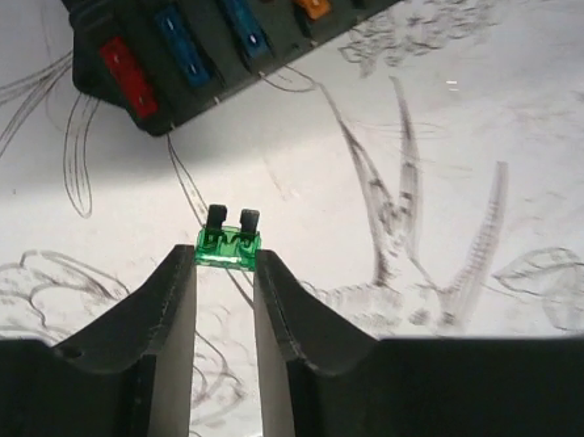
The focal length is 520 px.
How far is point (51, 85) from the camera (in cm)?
15.4
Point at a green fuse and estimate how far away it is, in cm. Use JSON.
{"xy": [226, 247], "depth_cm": 14.5}
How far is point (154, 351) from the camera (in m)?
0.08
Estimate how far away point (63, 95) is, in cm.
15.6
